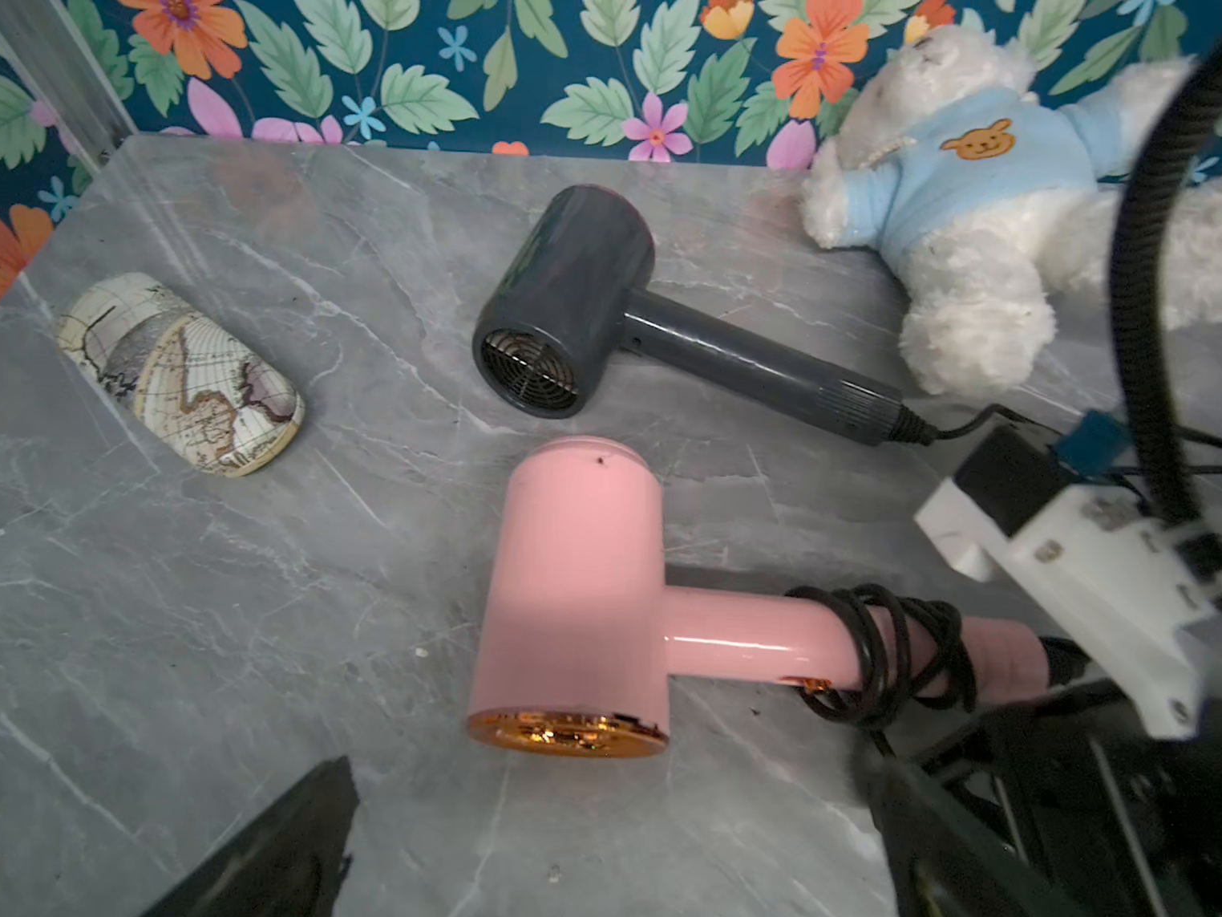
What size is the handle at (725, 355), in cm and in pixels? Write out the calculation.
Actual size ~ 16.4 cm
Opposite edges: (624, 316), (897, 423)
Size in the image = sqrt((897 - 624)**2 + (423 - 316)**2) = 293 px
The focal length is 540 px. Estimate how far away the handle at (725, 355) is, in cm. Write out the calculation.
Depth = focal length * actual size / size in the image = 540 * 16.4 / 293 = 30.2 cm
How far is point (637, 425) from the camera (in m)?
0.324
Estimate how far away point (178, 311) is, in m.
0.293
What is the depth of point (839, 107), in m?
0.460
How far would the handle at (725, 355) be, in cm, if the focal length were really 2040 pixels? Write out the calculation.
Depth = focal length * actual size / size in the image = 2040 * 16.4 / 293 = 114.2 cm
